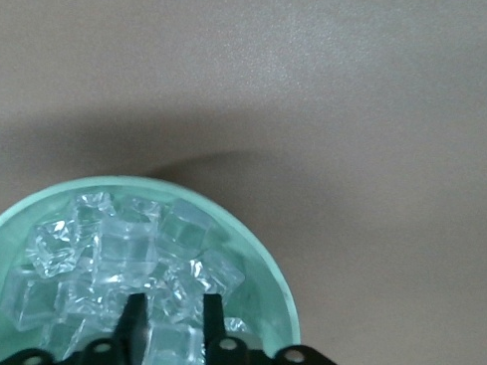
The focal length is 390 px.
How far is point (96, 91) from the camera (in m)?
0.18
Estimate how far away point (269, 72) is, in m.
0.17
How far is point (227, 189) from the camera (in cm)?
18.7
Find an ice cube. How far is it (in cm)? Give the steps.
Location: (53, 256)
Opposite edges: (43, 224), (58, 274)
Span in the image = √((58 - 43)² + (274 - 224)²) = 52 px
True span ≈ 2.4 cm
Depth = focal length × true span / span in the image = 390 × 2.4 / 52 = 18.0 cm
